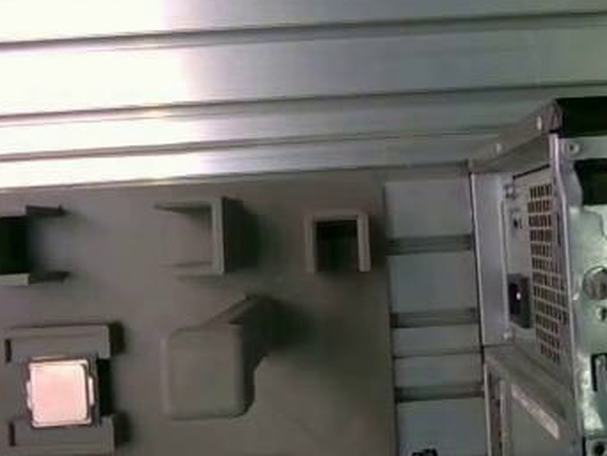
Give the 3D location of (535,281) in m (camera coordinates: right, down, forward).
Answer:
(0.104, 0.024, 0.307)

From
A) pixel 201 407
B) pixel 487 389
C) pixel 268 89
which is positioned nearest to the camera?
pixel 201 407

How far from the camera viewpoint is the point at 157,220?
38.4 centimetres

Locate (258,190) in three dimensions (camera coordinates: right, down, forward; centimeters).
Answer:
(-2.4, -2.0, 38.2)

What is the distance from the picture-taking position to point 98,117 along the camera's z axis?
1.296ft

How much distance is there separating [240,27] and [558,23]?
0.176m

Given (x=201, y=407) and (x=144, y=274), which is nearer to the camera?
(x=201, y=407)

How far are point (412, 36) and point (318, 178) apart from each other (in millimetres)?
94

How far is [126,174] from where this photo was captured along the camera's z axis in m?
0.392

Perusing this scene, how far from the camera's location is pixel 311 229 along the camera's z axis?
338mm

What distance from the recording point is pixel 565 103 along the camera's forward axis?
207 millimetres

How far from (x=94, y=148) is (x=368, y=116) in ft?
0.494

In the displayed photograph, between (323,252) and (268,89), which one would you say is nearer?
(323,252)

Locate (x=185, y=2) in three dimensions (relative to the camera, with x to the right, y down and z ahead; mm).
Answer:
(-65, -124, 391)

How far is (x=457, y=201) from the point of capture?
37.8 cm

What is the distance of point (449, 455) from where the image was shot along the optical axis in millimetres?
377

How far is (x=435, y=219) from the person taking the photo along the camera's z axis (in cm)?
37.9

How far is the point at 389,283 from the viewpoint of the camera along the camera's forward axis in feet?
1.245

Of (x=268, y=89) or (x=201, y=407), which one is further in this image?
(x=268, y=89)

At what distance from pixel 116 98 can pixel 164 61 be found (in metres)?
0.033

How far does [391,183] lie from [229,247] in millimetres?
94

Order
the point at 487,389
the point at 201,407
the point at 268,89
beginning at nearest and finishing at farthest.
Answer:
the point at 201,407 → the point at 487,389 → the point at 268,89

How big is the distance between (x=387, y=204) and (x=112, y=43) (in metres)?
0.175
